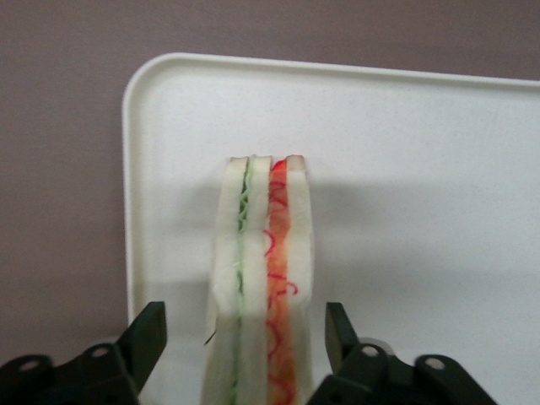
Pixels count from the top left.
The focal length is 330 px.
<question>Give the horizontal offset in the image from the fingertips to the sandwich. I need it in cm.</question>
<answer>Right by 0.9 centimetres.</answer>
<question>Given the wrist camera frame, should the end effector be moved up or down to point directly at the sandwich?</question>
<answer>Up.</answer>
